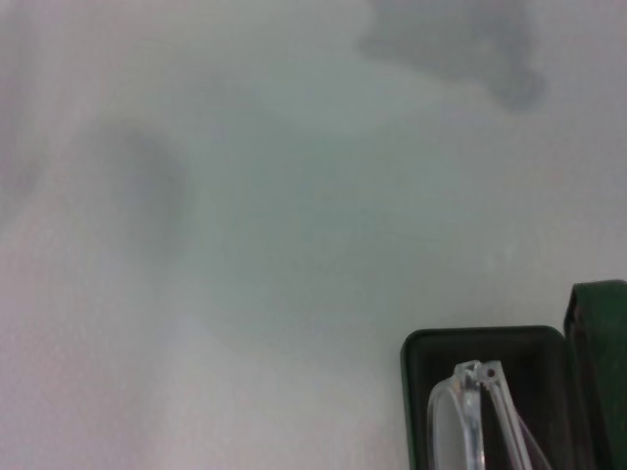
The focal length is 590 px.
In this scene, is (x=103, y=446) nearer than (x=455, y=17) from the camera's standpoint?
Yes

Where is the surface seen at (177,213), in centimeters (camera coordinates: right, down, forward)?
(-6.5, -1.1, 26.9)

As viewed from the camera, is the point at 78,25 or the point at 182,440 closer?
the point at 182,440

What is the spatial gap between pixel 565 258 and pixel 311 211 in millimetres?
115

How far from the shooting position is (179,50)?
30.2 centimetres

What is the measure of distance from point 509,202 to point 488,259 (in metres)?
0.031

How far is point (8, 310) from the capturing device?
0.253m

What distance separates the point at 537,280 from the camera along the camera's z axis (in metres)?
0.260

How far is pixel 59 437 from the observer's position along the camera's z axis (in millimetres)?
234

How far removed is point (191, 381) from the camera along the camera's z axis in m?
0.243

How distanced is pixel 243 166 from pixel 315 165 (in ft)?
0.112

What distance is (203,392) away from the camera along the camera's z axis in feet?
0.791

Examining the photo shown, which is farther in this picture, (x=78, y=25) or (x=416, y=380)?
(x=78, y=25)

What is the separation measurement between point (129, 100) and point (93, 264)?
0.279ft

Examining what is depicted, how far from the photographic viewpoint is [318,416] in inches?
9.38

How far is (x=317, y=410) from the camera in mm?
239

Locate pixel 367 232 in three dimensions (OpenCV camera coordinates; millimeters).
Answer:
(21, -2, 267)

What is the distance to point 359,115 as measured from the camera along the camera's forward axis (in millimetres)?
290

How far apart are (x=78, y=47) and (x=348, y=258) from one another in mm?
175

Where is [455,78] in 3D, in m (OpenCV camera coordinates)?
(0.067, -0.079, 0.298)

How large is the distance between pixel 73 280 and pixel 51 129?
7.8 centimetres
